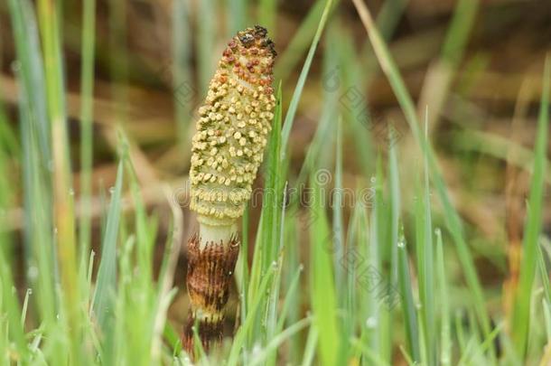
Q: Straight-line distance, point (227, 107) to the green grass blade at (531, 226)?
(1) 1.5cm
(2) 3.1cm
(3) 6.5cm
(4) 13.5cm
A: (4)
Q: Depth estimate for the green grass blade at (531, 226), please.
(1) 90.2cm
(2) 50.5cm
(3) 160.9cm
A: (2)
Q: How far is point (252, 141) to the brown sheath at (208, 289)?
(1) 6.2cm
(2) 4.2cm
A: (1)
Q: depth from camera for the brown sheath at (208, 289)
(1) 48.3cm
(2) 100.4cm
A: (1)
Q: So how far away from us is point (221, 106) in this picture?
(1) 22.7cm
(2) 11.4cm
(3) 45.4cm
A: (3)
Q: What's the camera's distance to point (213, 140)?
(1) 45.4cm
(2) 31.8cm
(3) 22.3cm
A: (1)
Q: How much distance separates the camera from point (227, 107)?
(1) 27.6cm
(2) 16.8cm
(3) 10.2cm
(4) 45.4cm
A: (4)
